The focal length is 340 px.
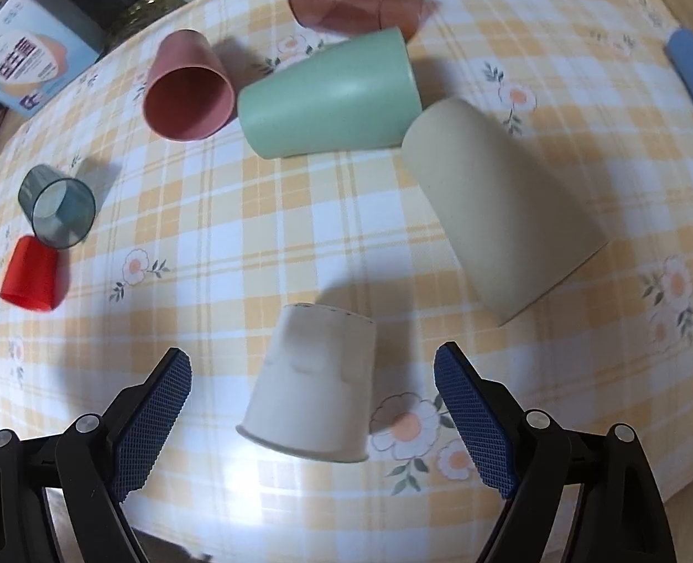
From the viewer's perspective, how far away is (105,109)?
11.79 inches

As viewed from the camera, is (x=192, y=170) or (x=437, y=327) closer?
(x=437, y=327)

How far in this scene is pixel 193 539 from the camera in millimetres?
185

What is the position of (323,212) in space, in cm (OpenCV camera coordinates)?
(-1.4, -4.3, 21.2)

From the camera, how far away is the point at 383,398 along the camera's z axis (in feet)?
0.60

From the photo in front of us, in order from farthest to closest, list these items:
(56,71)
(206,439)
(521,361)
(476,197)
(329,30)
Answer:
1. (56,71)
2. (329,30)
3. (206,439)
4. (521,361)
5. (476,197)

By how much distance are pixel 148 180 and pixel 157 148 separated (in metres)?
0.03

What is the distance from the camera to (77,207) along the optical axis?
238 millimetres

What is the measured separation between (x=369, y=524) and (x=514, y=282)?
16.0cm

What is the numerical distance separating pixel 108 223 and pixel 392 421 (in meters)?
0.29

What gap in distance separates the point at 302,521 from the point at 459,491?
0.320 ft

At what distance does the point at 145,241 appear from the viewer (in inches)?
9.42

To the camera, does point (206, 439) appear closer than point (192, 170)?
Yes

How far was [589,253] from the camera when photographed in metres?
0.11

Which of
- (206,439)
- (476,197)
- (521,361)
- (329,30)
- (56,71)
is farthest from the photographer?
(56,71)

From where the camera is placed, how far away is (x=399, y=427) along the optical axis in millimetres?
179

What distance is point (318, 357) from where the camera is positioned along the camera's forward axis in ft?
0.47

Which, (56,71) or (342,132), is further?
(56,71)

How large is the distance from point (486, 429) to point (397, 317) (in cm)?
11.4

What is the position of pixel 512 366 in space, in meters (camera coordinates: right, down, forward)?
(0.094, 0.048, 0.173)

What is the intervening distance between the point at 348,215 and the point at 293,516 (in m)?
0.20

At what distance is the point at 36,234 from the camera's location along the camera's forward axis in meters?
0.21

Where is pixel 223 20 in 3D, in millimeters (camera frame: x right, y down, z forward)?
(-129, -290, 280)
